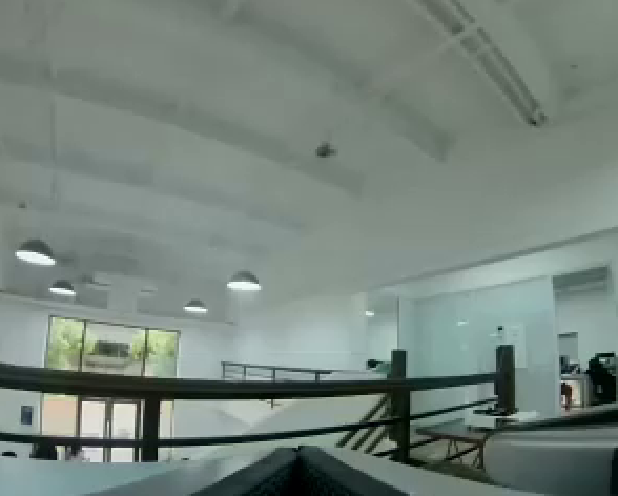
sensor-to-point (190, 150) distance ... 13.1 ft
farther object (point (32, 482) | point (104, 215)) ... point (104, 215)
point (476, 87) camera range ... 9.3 ft
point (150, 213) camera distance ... 16.7 ft
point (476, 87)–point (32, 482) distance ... 12.9 ft
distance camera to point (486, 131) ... 11.1 ft
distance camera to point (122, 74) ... 9.4 ft
